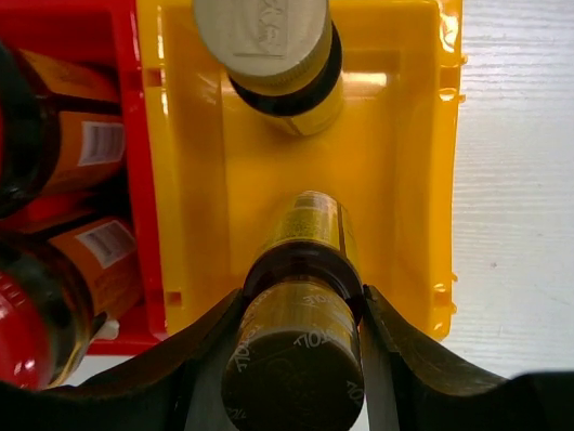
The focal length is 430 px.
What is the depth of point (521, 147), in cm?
23.7
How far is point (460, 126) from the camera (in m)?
0.235
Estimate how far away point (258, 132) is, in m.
0.237
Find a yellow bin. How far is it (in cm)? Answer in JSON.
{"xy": [226, 169], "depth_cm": 24.1}
